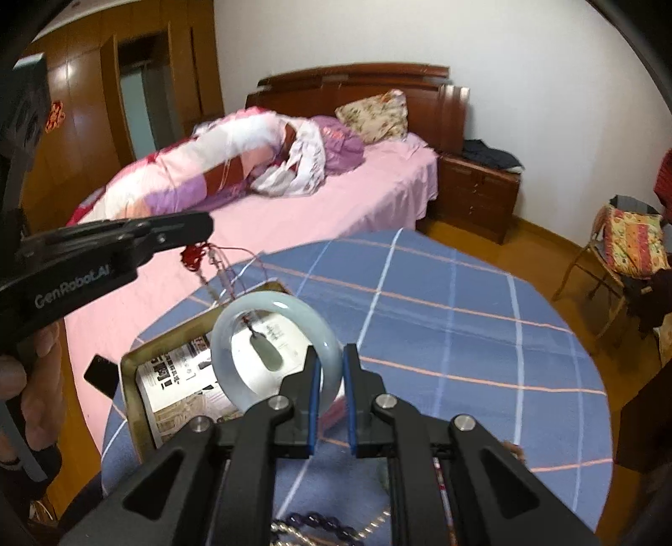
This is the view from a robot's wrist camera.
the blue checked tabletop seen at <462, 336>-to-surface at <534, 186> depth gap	102.8 cm
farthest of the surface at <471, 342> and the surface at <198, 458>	the surface at <471, 342>
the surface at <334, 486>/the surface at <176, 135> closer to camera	the surface at <334, 486>
